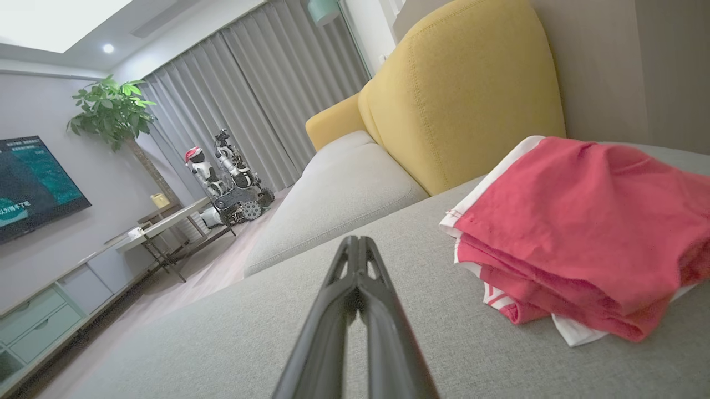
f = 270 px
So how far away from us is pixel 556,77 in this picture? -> 21.4 inches
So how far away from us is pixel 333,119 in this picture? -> 110.2 inches
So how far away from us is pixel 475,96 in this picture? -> 21.5 inches
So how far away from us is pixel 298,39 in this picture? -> 129.7 inches
